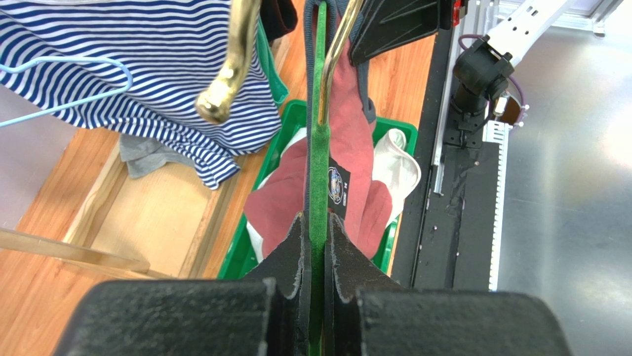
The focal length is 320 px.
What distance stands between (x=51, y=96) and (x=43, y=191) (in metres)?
0.34

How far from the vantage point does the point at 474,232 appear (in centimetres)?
54.9

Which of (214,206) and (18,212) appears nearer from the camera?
(214,206)

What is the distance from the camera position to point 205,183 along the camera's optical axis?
0.56m

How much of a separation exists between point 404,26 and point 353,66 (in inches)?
2.06

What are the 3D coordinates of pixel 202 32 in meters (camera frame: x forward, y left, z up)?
(0.371, 0.137, 0.173)

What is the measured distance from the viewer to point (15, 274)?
1.895ft

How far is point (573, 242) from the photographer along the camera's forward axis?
53.3cm

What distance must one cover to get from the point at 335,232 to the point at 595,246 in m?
0.62

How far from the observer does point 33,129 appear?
1.984 ft

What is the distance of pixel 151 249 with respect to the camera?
573 millimetres

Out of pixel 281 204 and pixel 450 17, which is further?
pixel 281 204

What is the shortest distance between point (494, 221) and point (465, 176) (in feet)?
0.31

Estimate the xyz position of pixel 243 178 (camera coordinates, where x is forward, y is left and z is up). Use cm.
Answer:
(61.6, 14.8, 0.5)

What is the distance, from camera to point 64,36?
0.36 meters

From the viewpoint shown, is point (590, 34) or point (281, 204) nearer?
point (281, 204)

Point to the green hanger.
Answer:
[320,133]

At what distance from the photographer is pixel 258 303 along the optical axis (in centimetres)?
3.2
